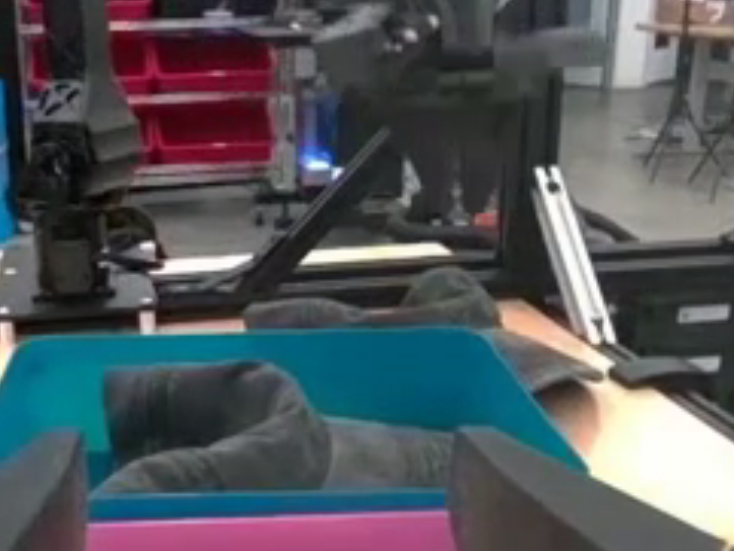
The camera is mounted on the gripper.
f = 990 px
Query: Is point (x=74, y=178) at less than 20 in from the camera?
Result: No
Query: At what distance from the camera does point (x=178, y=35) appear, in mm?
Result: About 4009 mm from the camera.
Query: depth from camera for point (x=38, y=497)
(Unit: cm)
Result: The camera is 8 cm from point (x=38, y=497).
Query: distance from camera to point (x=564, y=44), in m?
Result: Looks like 0.56 m.
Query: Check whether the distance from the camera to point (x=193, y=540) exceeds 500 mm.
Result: No
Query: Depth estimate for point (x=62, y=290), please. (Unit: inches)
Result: Its depth is about 30 in.
